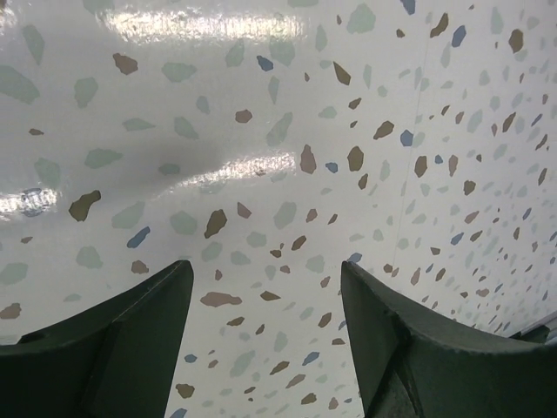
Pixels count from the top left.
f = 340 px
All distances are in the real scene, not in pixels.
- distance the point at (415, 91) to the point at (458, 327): 21.4 centimetres
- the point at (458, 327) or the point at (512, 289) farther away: the point at (512, 289)
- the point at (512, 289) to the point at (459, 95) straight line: 32.0 centimetres
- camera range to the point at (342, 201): 25.7 centimetres
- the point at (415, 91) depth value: 24.9 centimetres
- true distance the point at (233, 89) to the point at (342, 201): 11.6 centimetres
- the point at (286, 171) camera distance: 22.5 centimetres
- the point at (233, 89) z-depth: 18.9 centimetres
